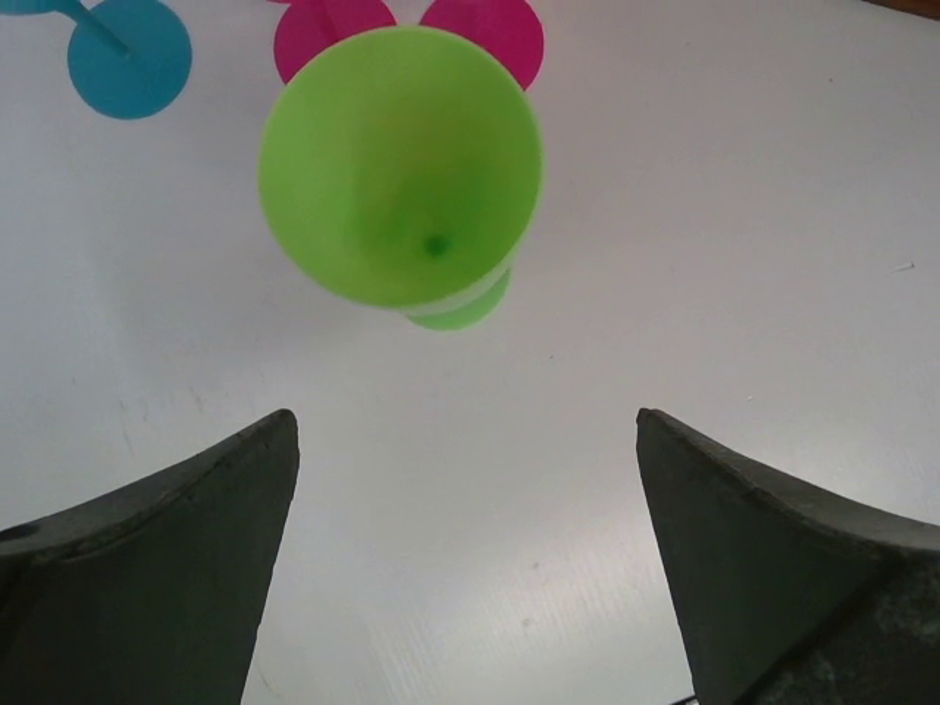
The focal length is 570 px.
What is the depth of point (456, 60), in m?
0.169
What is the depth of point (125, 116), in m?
0.338
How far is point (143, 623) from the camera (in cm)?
7.9
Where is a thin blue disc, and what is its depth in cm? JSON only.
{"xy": [132, 87], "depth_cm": 33.7}
